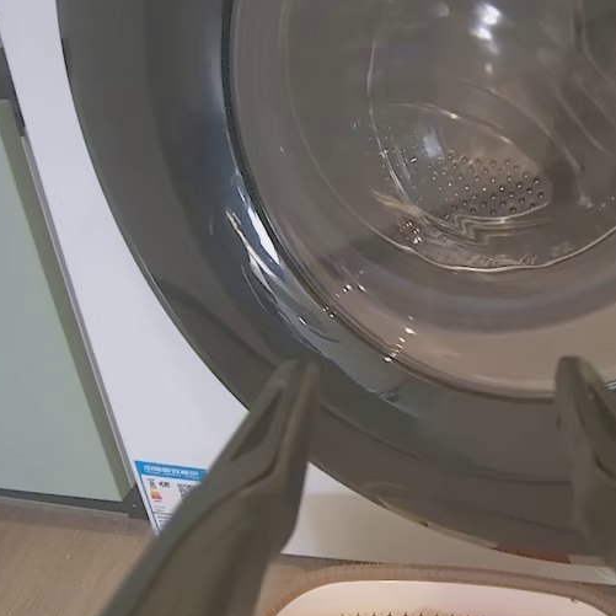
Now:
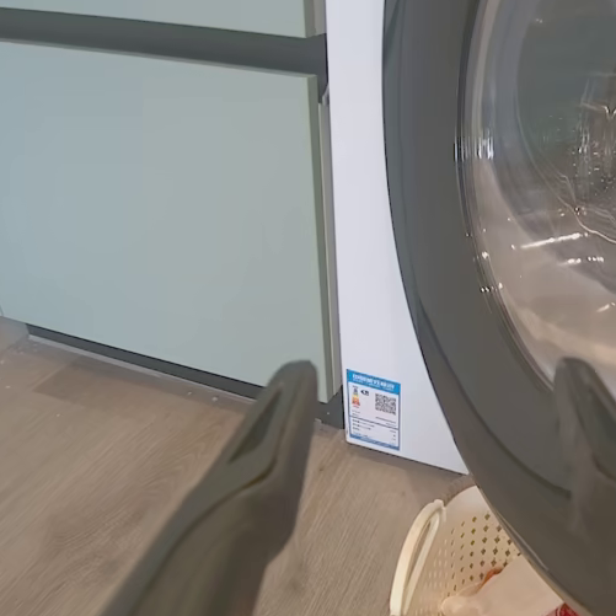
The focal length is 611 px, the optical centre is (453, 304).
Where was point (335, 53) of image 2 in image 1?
[24, 69]
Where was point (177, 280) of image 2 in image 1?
out of view
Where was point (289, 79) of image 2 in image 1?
out of view
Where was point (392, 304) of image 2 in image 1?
[174, 379]
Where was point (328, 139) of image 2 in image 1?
[44, 183]
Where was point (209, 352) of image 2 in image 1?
out of view
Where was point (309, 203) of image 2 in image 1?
[36, 267]
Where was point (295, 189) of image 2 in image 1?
[14, 251]
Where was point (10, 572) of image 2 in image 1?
out of view
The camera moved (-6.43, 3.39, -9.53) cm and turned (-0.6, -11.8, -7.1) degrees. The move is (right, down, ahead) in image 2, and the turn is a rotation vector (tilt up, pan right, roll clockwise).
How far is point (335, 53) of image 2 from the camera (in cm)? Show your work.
Same point in image 1: (24, 69)
Lens distortion: too large to triangulate
Estimated depth ≈ 50.0 cm
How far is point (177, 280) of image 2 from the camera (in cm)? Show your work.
Same point in image 1: out of view, so can't triangulate
Estimated depth ≈ 71.2 cm
